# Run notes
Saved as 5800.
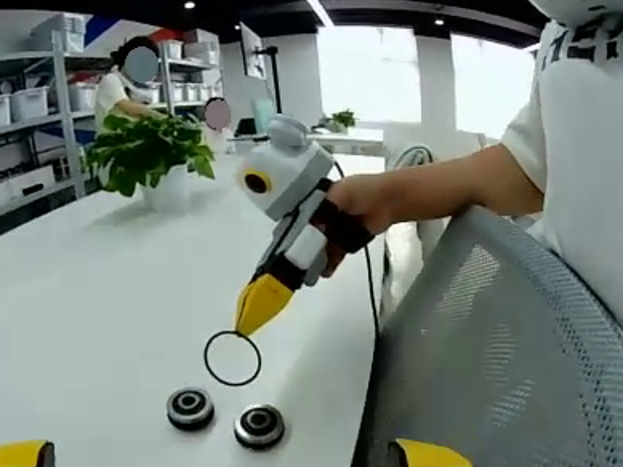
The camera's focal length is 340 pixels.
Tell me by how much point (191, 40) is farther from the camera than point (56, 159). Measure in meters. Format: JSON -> {"result_m": 1.70}
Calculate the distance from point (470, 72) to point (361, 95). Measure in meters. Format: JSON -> {"result_m": 1.97}
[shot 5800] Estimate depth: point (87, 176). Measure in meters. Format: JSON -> {"result_m": 2.29}
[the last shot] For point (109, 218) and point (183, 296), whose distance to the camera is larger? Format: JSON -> {"result": "point (109, 218)"}
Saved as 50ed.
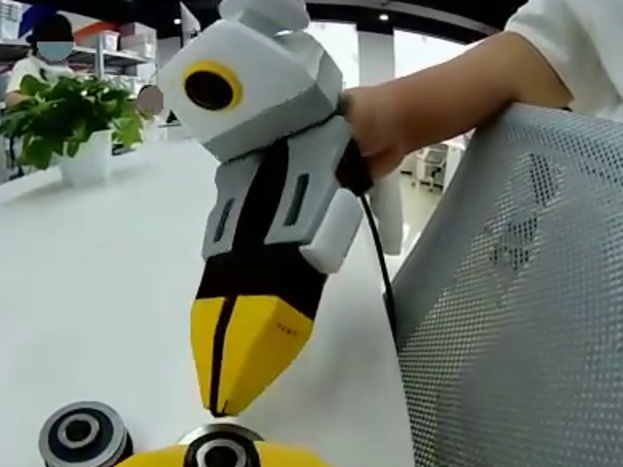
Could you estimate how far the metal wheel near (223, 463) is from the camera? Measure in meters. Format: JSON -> {"result_m": 0.10}
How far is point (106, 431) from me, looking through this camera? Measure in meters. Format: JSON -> {"result_m": 0.10}
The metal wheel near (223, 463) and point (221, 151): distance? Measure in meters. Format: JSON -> {"result_m": 0.15}
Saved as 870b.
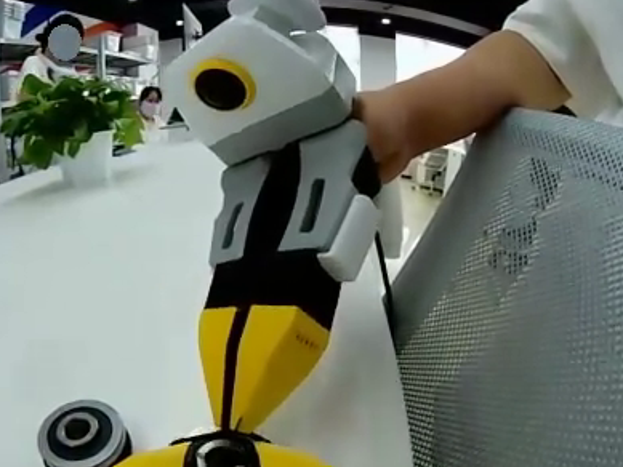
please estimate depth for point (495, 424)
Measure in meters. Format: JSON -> {"result_m": 0.13}
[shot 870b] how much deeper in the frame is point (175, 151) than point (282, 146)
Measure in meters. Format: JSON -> {"result_m": 1.08}
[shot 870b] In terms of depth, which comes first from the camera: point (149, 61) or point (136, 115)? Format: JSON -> {"result": "point (136, 115)"}
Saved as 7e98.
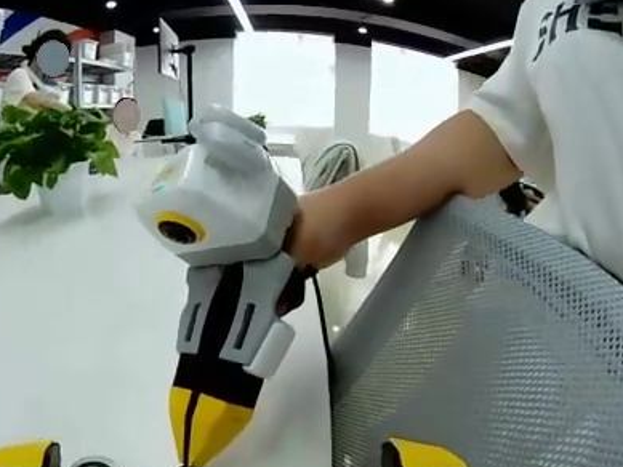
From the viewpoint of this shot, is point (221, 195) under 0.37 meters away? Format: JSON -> {"result": true}
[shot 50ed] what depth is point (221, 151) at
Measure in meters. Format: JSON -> {"result_m": 0.17}
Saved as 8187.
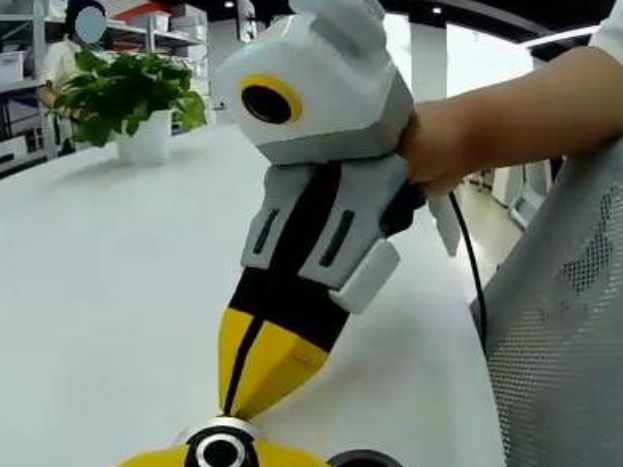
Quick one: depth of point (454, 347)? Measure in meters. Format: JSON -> {"result_m": 0.21}
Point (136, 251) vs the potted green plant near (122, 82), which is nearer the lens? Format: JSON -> {"result": "point (136, 251)"}
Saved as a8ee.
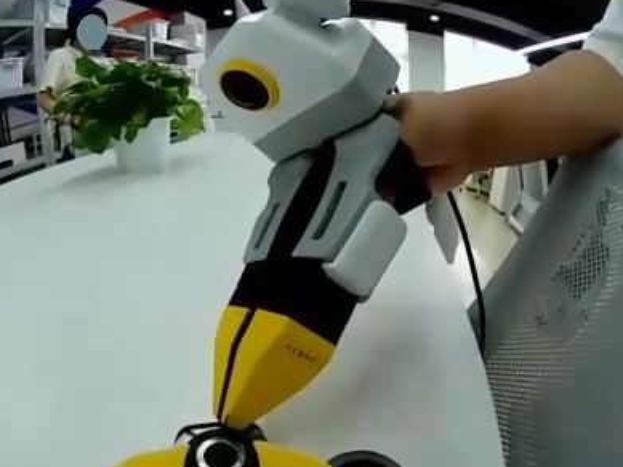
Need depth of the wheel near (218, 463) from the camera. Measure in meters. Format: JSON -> {"result_m": 0.10}
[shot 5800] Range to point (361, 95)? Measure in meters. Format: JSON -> {"result_m": 5.28}
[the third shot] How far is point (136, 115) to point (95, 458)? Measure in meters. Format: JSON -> {"result_m": 0.82}
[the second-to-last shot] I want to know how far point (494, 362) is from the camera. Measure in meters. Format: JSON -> {"result_m": 0.21}
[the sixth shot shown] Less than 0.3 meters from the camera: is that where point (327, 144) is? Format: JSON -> {"result": true}
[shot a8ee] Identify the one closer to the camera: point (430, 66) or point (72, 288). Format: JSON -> {"result": "point (72, 288)"}
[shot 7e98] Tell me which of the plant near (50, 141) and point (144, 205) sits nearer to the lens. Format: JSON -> {"result": "point (144, 205)"}
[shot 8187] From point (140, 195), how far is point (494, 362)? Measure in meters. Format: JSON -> {"result_m": 0.50}
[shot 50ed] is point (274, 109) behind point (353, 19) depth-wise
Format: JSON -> {"result": false}
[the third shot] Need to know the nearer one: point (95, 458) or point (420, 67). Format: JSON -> {"result": "point (95, 458)"}
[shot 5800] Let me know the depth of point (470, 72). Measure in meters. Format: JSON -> {"result_m": 4.78}
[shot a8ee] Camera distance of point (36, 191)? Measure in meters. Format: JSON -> {"result_m": 0.61}
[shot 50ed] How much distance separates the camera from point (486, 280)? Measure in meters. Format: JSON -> {"result_m": 0.20}
